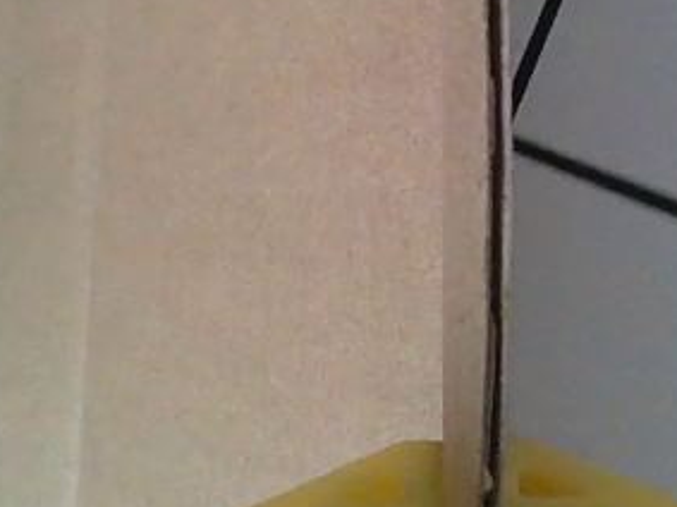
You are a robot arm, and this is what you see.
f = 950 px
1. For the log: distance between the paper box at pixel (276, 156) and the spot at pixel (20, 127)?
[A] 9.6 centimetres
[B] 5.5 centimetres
A
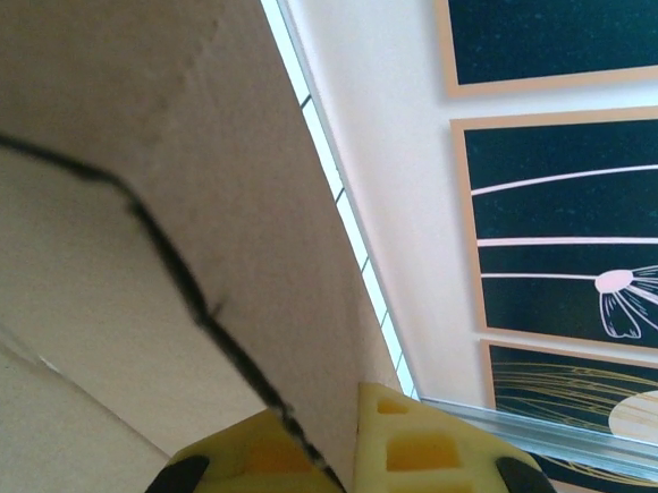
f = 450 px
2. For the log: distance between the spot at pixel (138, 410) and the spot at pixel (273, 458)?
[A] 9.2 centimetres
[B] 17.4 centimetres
B
